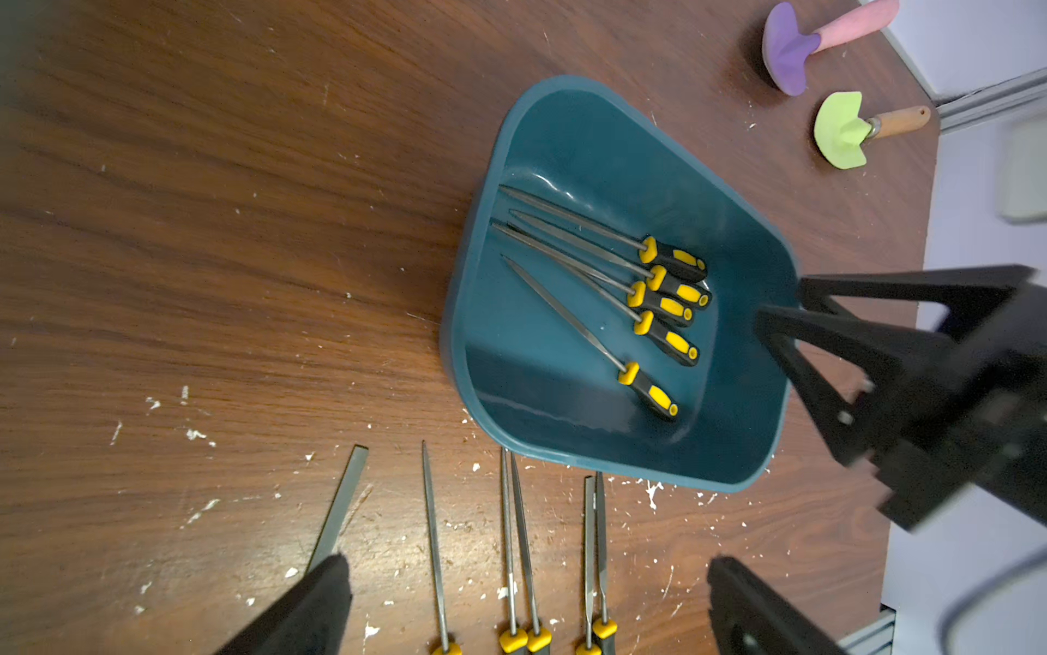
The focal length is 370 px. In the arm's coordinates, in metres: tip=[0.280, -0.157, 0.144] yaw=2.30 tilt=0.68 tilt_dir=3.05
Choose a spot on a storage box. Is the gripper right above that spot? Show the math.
Storage box: pixel (571, 137)
Where the gripper would land: (406, 444)
Offset right in the image ~ 0.082 m
Offset up in the image ~ 0.160 m
Image right, in the arm's axes = (cos(yaw), sin(yaw)) = (cos(2.30), sin(2.30)) = (-0.666, 0.746)
Image up, in the arm's axes = (-sin(yaw), cos(yaw)) = (-0.746, -0.666)
Move = offset right * image right + offset up * image up = 0.082 * (-0.666, 0.746) + 0.160 * (-0.746, -0.666) = (-0.174, -0.045) m
Target = tip + move = (0.280, -0.157) + (-0.174, -0.045) = (0.106, -0.202) m
Distance to move = sqrt((-0.174)**2 + (-0.045)**2) = 0.180 m
Lined up (within 0.02 m)? 0.180 >= 0.02, so no
